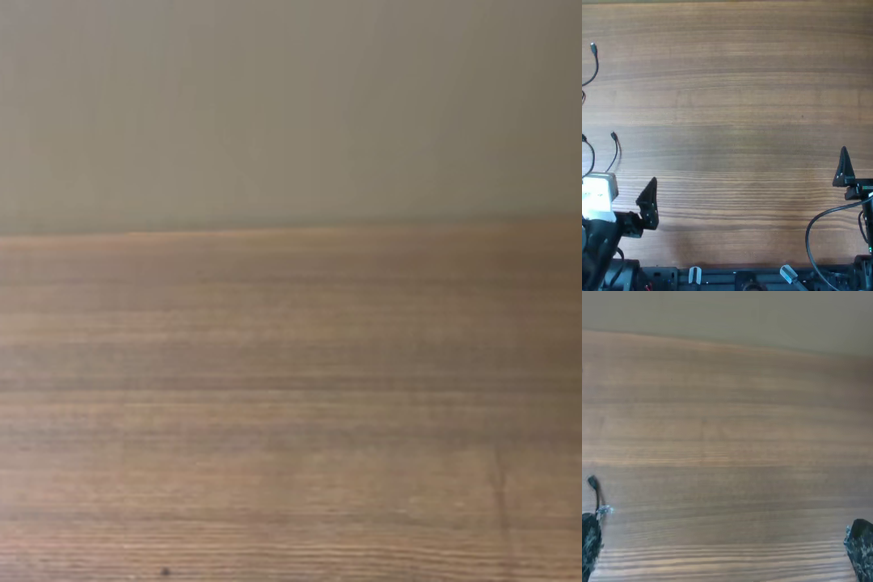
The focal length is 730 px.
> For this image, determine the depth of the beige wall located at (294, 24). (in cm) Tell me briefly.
56.2 cm or so.
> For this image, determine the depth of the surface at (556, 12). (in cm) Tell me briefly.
54.1 cm or so.
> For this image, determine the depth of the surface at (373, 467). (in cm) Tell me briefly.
37.3 cm or so.
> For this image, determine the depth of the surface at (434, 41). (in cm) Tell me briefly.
56.0 cm or so.
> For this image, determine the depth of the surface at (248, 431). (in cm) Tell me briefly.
40.6 cm or so.
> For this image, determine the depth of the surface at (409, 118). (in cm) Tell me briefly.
59.2 cm or so.
